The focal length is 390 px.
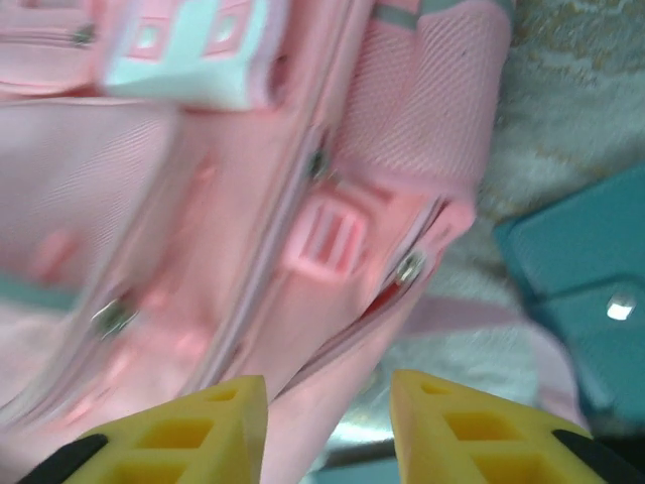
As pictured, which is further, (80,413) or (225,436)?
(80,413)

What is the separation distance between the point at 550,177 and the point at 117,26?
249 mm

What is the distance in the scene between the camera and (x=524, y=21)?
0.20 metres

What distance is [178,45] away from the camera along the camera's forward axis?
19.2cm

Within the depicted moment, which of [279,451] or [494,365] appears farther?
[494,365]

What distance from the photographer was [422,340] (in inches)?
9.35

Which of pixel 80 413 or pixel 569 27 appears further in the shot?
pixel 569 27

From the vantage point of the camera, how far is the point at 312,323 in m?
0.17

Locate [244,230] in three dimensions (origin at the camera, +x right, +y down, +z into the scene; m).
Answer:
(-0.032, -0.005, 0.158)

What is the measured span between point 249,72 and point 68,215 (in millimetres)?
98

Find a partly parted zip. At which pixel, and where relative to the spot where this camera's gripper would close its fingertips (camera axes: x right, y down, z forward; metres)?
(411, 266), offset (0.038, -0.025, 0.082)

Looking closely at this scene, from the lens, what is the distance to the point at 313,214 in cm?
16.7

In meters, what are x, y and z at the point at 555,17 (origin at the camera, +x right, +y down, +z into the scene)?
(0.116, -0.113, 0.196)

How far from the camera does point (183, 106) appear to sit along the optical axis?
18.6cm

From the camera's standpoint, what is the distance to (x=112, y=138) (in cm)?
16.5

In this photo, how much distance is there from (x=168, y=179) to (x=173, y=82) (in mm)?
66

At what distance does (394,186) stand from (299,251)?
48 millimetres

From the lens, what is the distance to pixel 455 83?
0.477 feet
